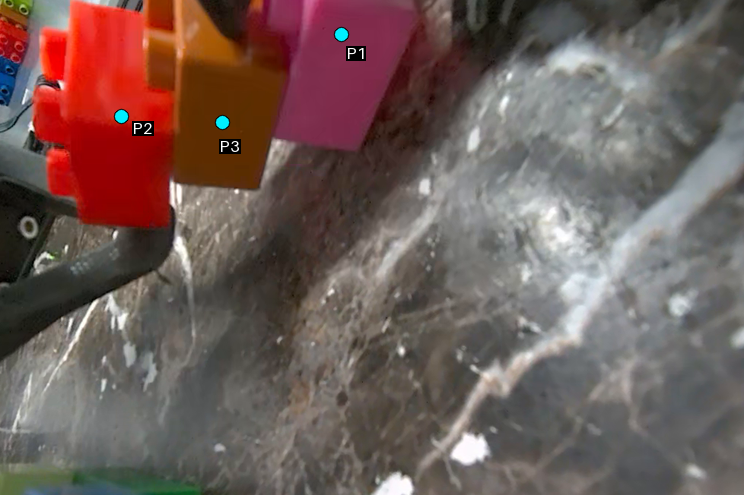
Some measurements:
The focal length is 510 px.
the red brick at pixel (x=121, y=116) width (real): 0.027 m.
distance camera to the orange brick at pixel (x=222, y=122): 0.098 m.
